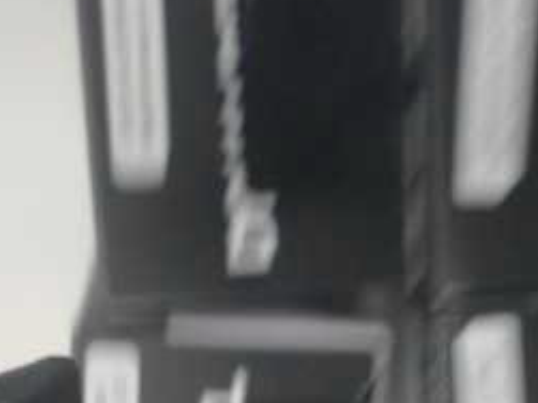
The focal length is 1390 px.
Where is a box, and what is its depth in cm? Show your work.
Location: (238, 11)
Edge pixels: (86, 99), (405, 84)
Size in pixels = √((405 - 86)² + (99 - 84)²) = 319 px
Physical size ≈ 4.8 cm
Depth = focal length · physical size / size in pixels = 1390 · 4.8 / 319 = 20.9 cm
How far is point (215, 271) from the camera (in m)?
0.212
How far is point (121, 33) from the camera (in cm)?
20.4
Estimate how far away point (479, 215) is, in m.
0.213
